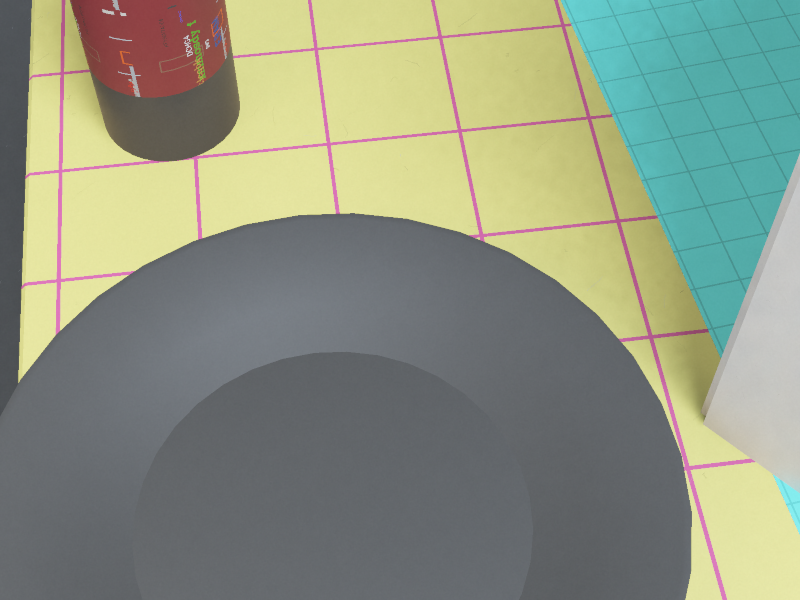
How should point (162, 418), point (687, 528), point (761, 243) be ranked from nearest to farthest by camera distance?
point (687, 528), point (162, 418), point (761, 243)

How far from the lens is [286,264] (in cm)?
51.2

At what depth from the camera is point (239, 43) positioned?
60.3 centimetres

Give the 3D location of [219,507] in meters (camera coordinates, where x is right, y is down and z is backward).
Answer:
(-0.064, 0.074, -0.469)

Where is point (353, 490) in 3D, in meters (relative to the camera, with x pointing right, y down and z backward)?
(-0.017, 0.068, -0.472)

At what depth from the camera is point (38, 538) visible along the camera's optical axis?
450 mm

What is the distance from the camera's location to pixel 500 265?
0.506 meters

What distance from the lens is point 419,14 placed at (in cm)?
61.3

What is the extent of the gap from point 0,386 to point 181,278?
85.7 centimetres

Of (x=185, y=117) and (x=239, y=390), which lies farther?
(x=185, y=117)

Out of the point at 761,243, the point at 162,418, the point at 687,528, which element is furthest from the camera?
the point at 761,243

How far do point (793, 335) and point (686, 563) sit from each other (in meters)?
0.084

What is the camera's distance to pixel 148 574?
0.455 meters

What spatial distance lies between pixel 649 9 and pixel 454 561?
293 millimetres

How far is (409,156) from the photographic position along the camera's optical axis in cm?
56.5

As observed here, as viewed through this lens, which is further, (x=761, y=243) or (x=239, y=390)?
(x=761, y=243)

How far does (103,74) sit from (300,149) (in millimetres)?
89

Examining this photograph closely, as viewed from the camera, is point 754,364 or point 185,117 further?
point 185,117

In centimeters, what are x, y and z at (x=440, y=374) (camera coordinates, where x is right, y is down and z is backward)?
(1.5, 2.8, -49.9)

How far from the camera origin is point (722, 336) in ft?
1.684

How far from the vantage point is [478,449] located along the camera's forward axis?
482 mm

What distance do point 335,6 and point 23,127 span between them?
958 mm

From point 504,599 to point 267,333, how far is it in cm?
13.7
